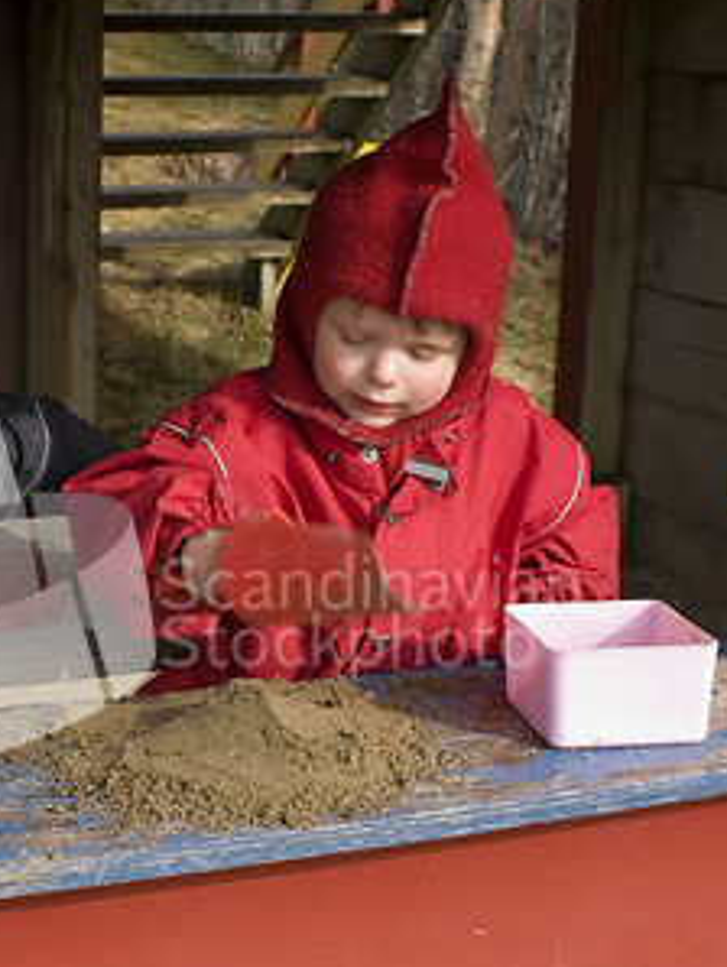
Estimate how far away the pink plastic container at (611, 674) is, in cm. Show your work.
Opposite edges: (504, 674), (716, 674)
Real size ≈ 27.1 cm
Apparent size = 716 - 504 = 212 px
Focal length ≈ 2010 px
Distance from the camera = focal length × real size / apparent size = 2010 × 27.1 / 212 = 256.9 cm
